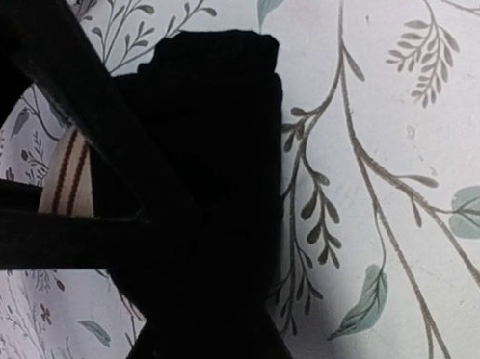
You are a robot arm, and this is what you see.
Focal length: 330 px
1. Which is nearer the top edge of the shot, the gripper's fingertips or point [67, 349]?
The gripper's fingertips are closer to the top edge than point [67, 349].
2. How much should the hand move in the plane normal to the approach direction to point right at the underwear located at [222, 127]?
Shift 3 mm to the right and 54 mm up.
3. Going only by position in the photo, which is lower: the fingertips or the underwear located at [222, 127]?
In the photo, the fingertips appear lower than the underwear located at [222, 127].
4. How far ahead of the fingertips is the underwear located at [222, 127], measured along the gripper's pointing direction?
15 mm in the pointing direction.
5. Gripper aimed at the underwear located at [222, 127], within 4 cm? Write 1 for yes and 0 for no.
0
